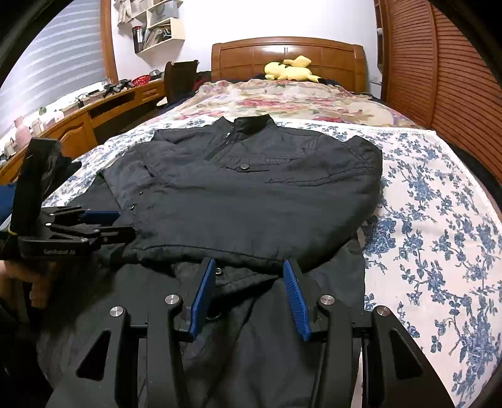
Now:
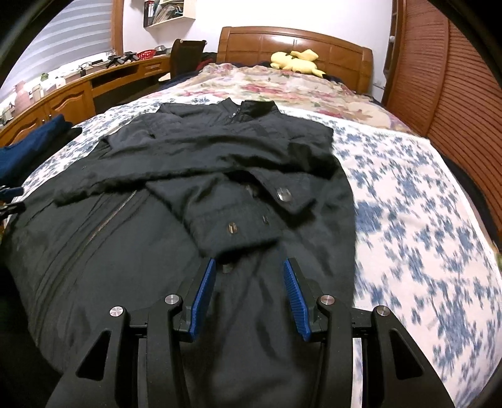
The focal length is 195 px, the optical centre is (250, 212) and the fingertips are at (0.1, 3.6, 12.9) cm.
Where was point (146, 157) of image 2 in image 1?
[139, 190]
